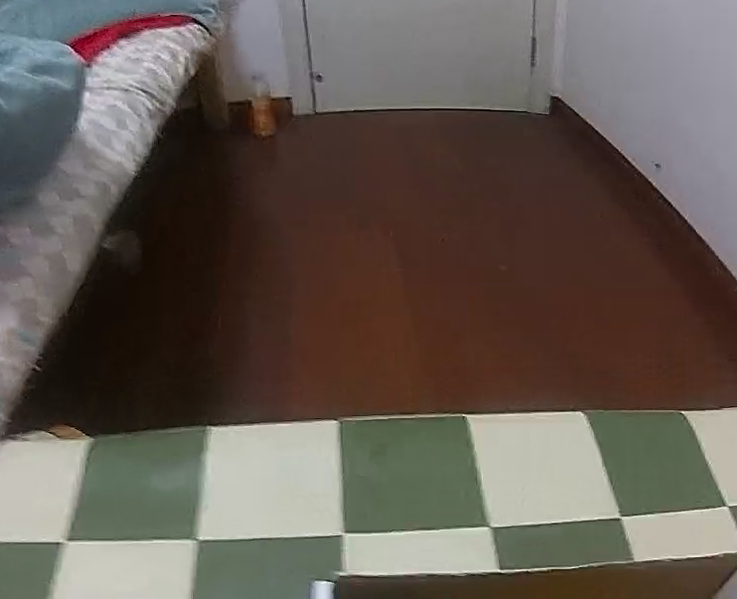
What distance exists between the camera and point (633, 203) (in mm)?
1659

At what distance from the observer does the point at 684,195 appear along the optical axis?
1.411m

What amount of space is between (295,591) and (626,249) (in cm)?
139.2

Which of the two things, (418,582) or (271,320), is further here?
(271,320)

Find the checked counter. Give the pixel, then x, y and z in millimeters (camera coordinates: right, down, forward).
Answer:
(117, 587), at (-124, 139, 259)

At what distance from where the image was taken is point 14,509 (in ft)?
0.970

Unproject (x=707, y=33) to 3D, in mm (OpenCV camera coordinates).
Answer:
(796, -677, 1180)

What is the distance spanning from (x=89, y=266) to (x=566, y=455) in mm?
548

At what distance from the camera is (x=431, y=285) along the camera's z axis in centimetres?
127.6

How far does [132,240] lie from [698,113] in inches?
55.46

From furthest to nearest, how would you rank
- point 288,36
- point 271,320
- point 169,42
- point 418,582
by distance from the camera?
point 288,36
point 169,42
point 271,320
point 418,582

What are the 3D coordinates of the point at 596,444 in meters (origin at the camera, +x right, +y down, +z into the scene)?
(0.138, 0.079, 0.339)

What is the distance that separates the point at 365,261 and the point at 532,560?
1096 mm

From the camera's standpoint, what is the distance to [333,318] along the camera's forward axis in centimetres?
118.4

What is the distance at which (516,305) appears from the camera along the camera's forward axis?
1.230 m

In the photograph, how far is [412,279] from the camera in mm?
1292

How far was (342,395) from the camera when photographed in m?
1.012

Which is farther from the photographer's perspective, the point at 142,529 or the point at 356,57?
the point at 356,57
